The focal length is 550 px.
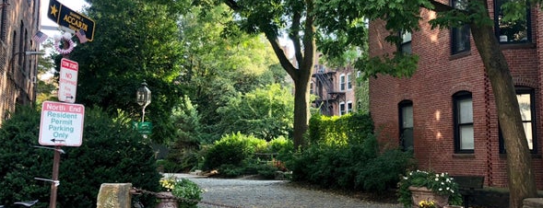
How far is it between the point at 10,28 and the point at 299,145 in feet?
38.4

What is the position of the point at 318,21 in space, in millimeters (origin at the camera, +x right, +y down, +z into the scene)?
(944, -1656, 10984)

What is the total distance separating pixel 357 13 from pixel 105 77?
17.3 m

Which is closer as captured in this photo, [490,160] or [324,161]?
[490,160]

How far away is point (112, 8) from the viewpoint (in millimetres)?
25333

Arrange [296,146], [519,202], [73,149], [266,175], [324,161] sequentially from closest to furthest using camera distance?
[73,149], [519,202], [324,161], [296,146], [266,175]

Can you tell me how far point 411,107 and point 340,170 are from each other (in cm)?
321

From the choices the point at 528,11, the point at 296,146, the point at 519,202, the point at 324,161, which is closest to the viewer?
the point at 519,202

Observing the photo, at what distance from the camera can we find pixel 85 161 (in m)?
9.20

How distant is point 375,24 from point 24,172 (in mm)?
14241

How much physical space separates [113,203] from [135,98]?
1843cm

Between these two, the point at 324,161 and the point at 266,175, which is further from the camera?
the point at 266,175

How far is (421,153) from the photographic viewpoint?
57.5 ft

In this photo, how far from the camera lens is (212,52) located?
30.4 meters

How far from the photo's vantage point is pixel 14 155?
29.0ft

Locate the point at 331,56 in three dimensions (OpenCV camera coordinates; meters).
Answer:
(1.87, -1.48, 17.03)

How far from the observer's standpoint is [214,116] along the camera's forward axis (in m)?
49.8

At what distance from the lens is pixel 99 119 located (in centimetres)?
992

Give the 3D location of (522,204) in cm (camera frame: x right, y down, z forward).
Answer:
(508, 205, 1103)

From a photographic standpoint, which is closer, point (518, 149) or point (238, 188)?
point (518, 149)

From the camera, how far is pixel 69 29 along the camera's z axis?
742 centimetres

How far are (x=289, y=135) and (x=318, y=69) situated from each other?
1333 cm

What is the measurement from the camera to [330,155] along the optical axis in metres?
18.9
